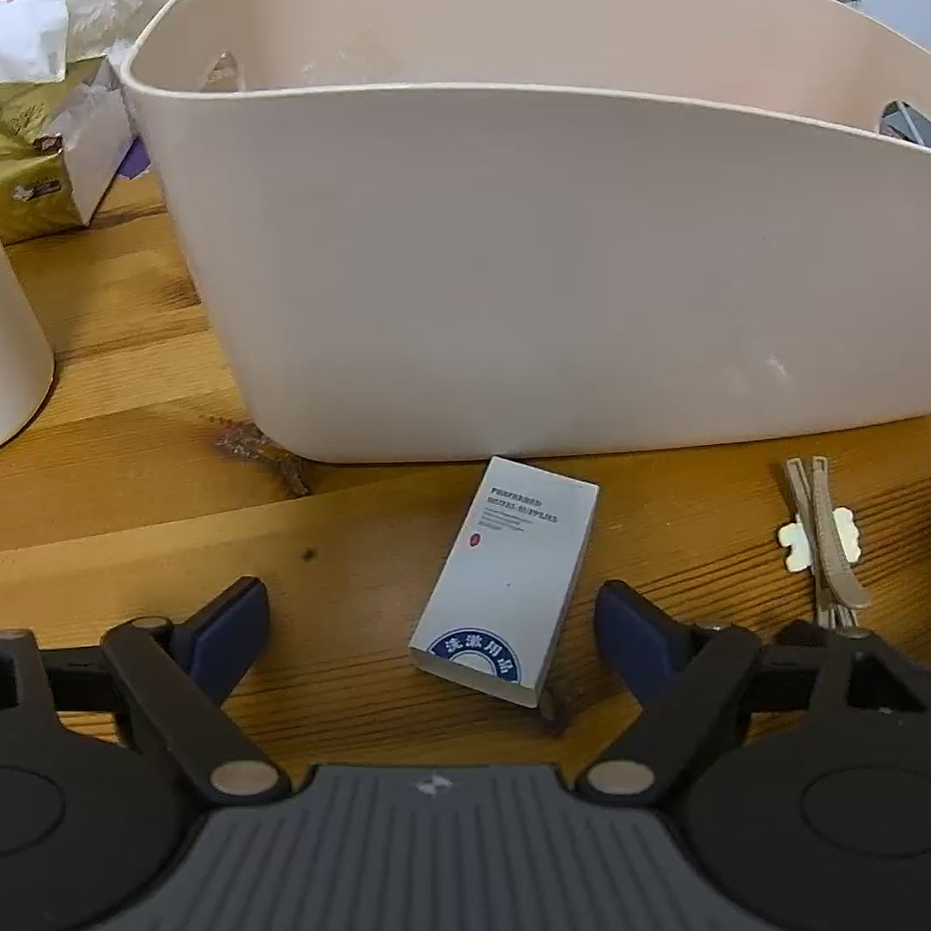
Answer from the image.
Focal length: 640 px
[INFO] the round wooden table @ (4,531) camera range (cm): 16.4
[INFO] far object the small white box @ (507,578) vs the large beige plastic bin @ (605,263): small white box
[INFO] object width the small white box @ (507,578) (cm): 3.0
